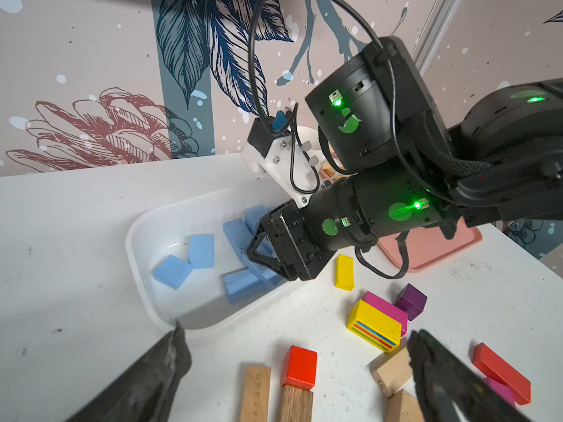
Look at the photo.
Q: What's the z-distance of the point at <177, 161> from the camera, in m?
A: I'd say 0.470 m.
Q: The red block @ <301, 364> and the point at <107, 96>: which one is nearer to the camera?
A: The closer one is the red block @ <301, 364>.
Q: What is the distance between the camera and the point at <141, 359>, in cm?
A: About 7.9 cm from the camera.
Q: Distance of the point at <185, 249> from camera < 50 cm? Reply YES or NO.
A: YES.
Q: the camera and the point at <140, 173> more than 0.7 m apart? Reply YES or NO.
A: NO.
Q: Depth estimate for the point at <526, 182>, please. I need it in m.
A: I'd say 0.108 m.
